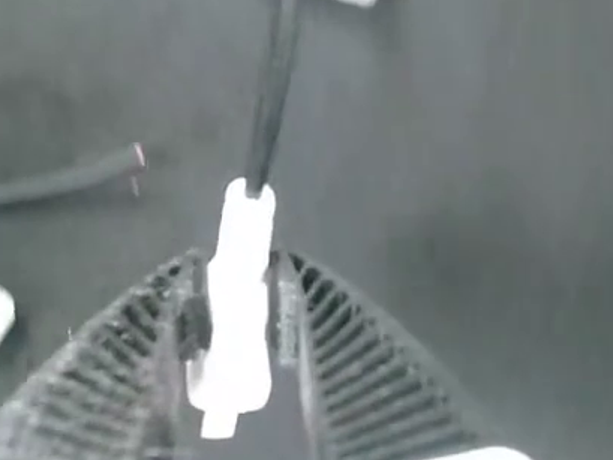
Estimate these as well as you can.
need distance the spot at pixel (346, 312) to the spot at pixel (257, 2)
Give it in centimetres. -> Approximately 13.8 centimetres.
need distance the spot at pixel (319, 333) to the spot at pixel (553, 412)
Give it in centimetres. -> Approximately 14.9 centimetres.
need distance the spot at pixel (239, 388) to the spot at pixel (119, 74)
Give it in centimetres. -> Approximately 12.5 centimetres.
Farther one, the spot at pixel (553, 412) or the spot at pixel (239, 388)? -> The spot at pixel (553, 412).
When you look at this picture and think about how far things are from the camera, which would you say is nearer, the spot at pixel (319, 333) or the spot at pixel (0, 346)? -> The spot at pixel (319, 333).
Which one is closer up, the spot at pixel (346, 312) or the spot at pixel (119, 74)? -> The spot at pixel (346, 312).
Give me the depth of the spot at pixel (257, 2). Give it in centimetres. -> Approximately 21.5 centimetres.
